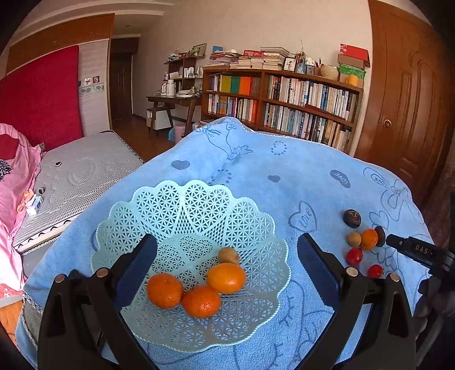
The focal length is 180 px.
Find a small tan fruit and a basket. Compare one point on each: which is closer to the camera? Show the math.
Small tan fruit: at (226, 255), depth ≈ 20.2 cm
Basket: at (195, 219), depth ≈ 25.5 cm
Depths: 20.2 < 25.5
Closer to the camera: small tan fruit
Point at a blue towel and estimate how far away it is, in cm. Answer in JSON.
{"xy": [305, 184], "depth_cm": 37.8}
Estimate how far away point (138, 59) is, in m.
3.48
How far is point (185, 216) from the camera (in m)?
0.25
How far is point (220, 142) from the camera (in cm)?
40.6
